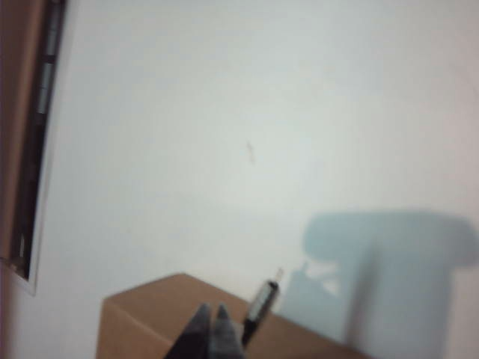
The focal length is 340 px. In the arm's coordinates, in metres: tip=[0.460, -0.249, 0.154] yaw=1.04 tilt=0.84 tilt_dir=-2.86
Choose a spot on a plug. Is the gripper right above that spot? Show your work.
Plug: pixel (262, 303)
Where the gripper would land: (361, 259)
Offset right in the image ≈ -0.018 m
Offset up in the image ≈ -0.012 m
Image right, in the arm's axes = (cos(yaw), sin(yaw)) = (cos(1.04), sin(1.04)) = (0.506, 0.862)
Image up, in the arm's axes = (-sin(yaw), cos(yaw)) = (-0.862, 0.506)
Move = offset right × image right + offset up × image up = -0.018 × (0.506, 0.862) + (-0.012) × (-0.862, 0.506) = (0.001, -0.022) m
New position = tip + move = (0.460, -0.249) + (0.001, -0.022) = (0.461, -0.271) m
Distance to move = √(0.001² + (-0.022)²) = 0.022 m
Lined up (within 0.02 m)? 0.022 ≥ 0.02, so no
